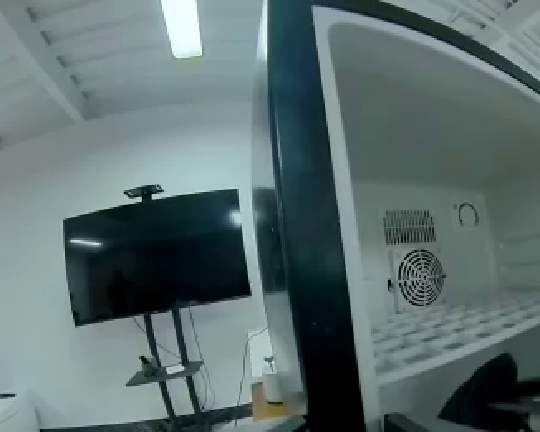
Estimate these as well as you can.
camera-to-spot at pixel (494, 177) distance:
292 millimetres
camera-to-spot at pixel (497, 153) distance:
227 millimetres
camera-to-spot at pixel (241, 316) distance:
1890 millimetres
